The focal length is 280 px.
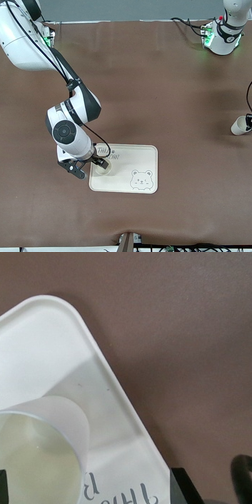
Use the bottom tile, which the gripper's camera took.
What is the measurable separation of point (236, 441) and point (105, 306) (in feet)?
0.500

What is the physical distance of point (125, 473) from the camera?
238mm

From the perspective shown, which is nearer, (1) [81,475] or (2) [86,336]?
(1) [81,475]

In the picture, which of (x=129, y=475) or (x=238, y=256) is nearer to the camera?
(x=238, y=256)

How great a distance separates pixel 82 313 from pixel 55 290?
1.14 inches

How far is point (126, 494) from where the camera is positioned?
240 mm

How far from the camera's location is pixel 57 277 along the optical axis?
216 mm

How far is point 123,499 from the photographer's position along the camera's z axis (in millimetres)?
241

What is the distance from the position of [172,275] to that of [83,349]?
9.0 centimetres

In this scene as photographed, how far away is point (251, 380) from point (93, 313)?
0.443ft

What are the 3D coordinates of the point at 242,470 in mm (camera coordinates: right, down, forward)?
(50, 39, 121)

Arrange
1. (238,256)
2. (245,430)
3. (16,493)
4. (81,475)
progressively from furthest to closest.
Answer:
1. (245,430)
2. (238,256)
3. (16,493)
4. (81,475)

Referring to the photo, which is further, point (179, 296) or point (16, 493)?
point (179, 296)

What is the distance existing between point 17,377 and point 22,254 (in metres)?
0.100

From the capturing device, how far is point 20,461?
209 millimetres

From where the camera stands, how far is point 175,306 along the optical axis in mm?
216

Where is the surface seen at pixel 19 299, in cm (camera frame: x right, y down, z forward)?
(-8.7, -6.5, 21.9)

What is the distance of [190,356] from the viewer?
0.222 m

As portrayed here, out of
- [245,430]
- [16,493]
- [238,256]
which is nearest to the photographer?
[16,493]

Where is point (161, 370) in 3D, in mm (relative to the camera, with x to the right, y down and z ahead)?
(28, -6, 225)

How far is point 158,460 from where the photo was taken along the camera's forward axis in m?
0.229

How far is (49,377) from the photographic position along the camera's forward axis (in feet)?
0.742

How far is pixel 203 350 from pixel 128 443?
0.097 meters
